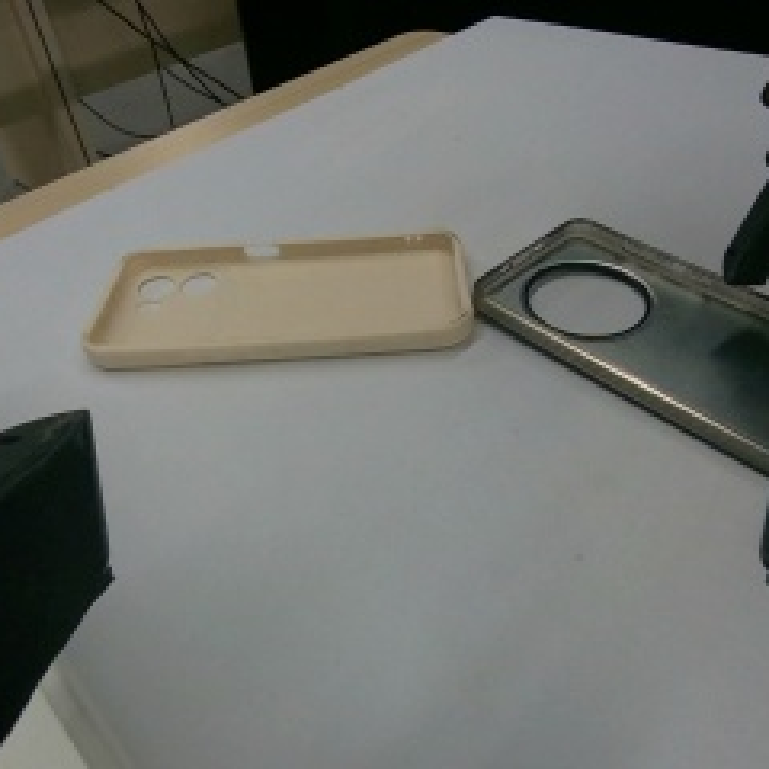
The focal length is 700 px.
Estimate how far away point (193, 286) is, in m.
0.34
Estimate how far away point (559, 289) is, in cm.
31.3
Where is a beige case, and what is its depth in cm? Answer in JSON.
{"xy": [325, 296], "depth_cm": 32.3}
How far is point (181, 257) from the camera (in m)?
0.35
